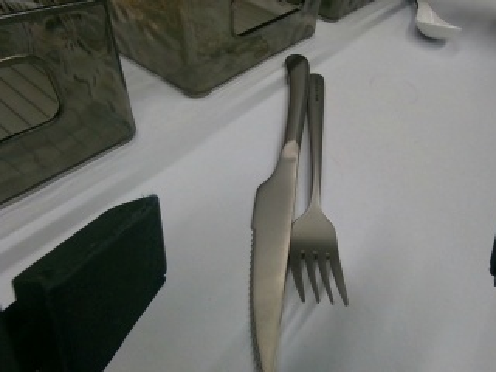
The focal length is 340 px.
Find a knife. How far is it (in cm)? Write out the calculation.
Location: (276, 191)
Endpoints: (255, 210), (292, 214)
Size in pixels = sqrt((292 - 255)^2 + (214 - 210)^2) = 37 px
True size ≈ 1.9 cm
Depth = focal length * true size / size in pixels = 340 * 1.9 / 37 = 17.5 cm
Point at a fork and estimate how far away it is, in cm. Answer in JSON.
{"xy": [315, 245], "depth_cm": 16.4}
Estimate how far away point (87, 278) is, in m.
0.060
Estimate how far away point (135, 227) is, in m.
0.074
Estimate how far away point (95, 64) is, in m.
0.154
